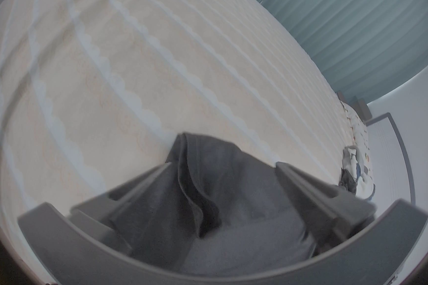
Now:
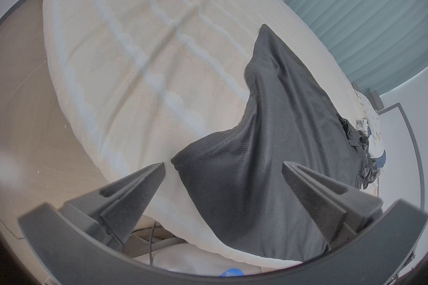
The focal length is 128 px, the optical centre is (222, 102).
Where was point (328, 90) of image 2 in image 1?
[309, 140]
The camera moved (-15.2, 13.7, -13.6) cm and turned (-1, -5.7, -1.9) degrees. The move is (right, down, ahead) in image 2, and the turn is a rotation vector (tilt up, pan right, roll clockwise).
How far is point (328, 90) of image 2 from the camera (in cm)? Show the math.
In image 1: (309, 140)
Lens distortion: too large to triangulate
Depth by eye ≈ 37.8 cm
